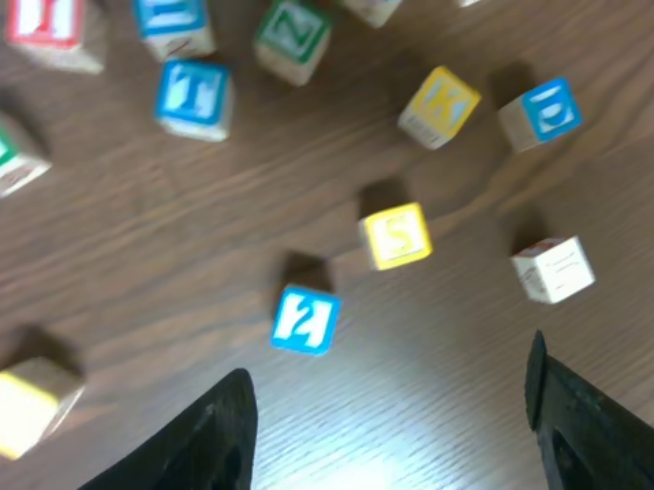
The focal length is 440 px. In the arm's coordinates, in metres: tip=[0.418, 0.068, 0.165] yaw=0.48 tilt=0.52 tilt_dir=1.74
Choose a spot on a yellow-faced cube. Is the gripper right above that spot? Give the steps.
Yellow-faced cube: pixel (395, 228)
Spot straight below the gripper: (337, 326)
Offset right in the image ≈ 0.030 m
Offset up in the image ≈ 0.052 m
Image right, in the arm's axes = (cos(yaw), sin(yaw)) = (cos(0.48), sin(0.48)) = (0.887, 0.462)
Image up, in the arm's axes = (-sin(yaw), cos(yaw)) = (-0.462, 0.887)
Move = offset right × image right + offset up × image up = 0.030 × (0.887, 0.462) + 0.052 × (-0.462, 0.887) = (0.003, 0.060) m
New position = tip + move = (0.418, 0.068) + (0.003, 0.060) = (0.421, 0.128) m
Distance to move = √(0.003² + 0.060²) = 0.060 m
Lined up (within 0.02 m)? 0.060 ≥ 0.02, so no
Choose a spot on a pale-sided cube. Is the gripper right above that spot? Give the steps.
Pale-sided cube: pixel (27, 399)
Spot straight below the gripper: (337, 326)
Offset right in the image ≈ -0.144 m
Offset up in the image ≈ -0.032 m
Image right, in the arm's axes = (cos(yaw), sin(yaw)) = (cos(0.48), sin(0.48)) = (0.887, 0.462)
Image up, in the arm's axes = (-sin(yaw), cos(yaw)) = (-0.462, 0.887)
Move = offset right × image right + offset up × image up = -0.144 × (0.887, 0.462) + (-0.032) × (-0.462, 0.887) = (-0.113, -0.095) m
New position = tip + move = (0.418, 0.068) + (-0.113, -0.095) = (0.305, -0.027) m
Distance to move = √((-0.113)² + (-0.095)²) = 0.148 m
Lined up (within 0.02 m)? 0.148 ≥ 0.02, so no
